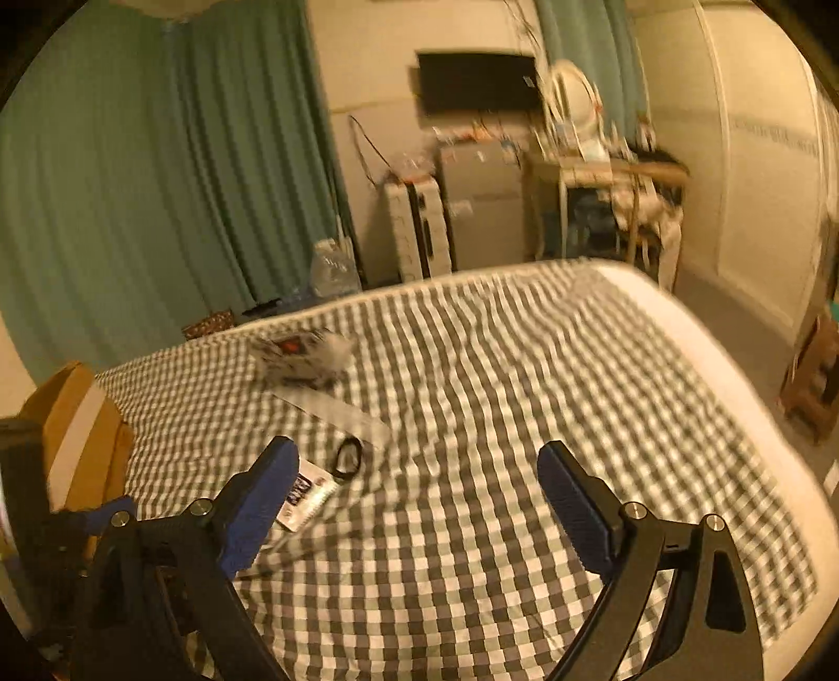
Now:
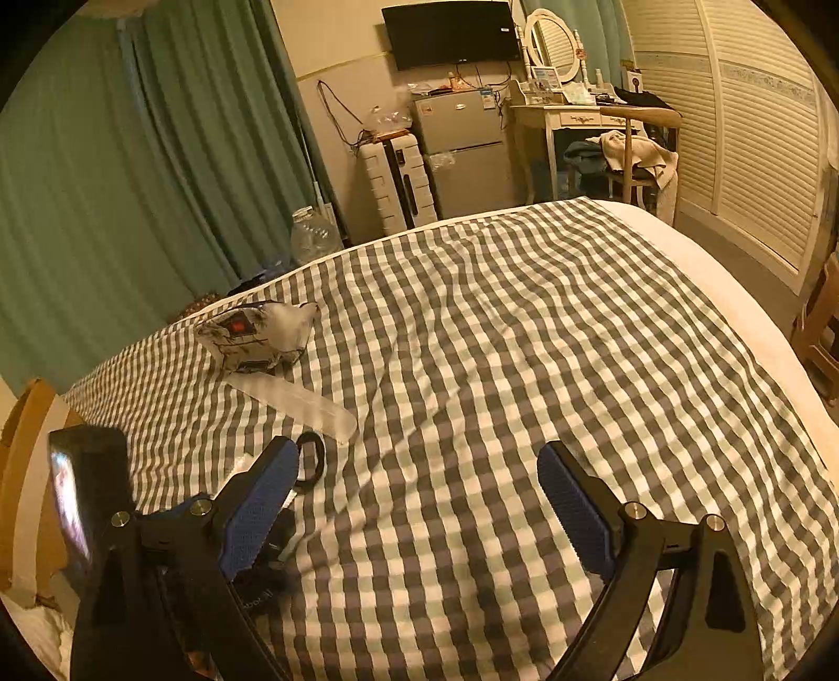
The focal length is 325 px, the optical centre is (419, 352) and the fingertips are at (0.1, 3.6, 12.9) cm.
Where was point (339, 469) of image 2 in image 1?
[375, 466]
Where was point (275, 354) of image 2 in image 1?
[321, 374]
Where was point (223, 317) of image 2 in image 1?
[282, 338]
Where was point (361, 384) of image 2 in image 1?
[394, 403]
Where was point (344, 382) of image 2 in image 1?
[380, 401]
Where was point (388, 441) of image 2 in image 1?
[416, 447]
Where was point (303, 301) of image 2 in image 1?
[345, 333]
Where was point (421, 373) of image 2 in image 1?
[443, 398]
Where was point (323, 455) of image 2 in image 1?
[361, 455]
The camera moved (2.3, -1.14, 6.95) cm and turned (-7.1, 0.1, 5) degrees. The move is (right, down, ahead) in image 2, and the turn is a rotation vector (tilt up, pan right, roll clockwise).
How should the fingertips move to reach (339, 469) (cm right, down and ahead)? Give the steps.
Same point in image 1: (375, 466)
Lens distortion: too large to triangulate
Estimated depth ≈ 20.2 cm
Right of the camera ≈ -5.3 cm
Down from the camera ≈ 7.8 cm
From the fingertips = (right, down, depth) - fingertips = (-5.3, 7.8, 20.2) - (0.1, 3.6, 12.9) = (-5.4, 4.2, 7.3) cm
Would the fingertips close on that exact spot? no
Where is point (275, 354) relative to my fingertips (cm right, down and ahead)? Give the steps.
Same point in image 1: (321, 374)
Lens distortion: too large to triangulate
Estimated depth ≈ 26.9 cm
Right of the camera ≈ -12.8 cm
Down from the camera ≈ 0.2 cm
From the fingertips = (right, down, depth) - fingertips = (-12.8, 0.2, 26.9) - (0.1, 3.6, 12.9) = (-12.9, -3.4, 14.0) cm
Would the fingertips close on that exact spot? no
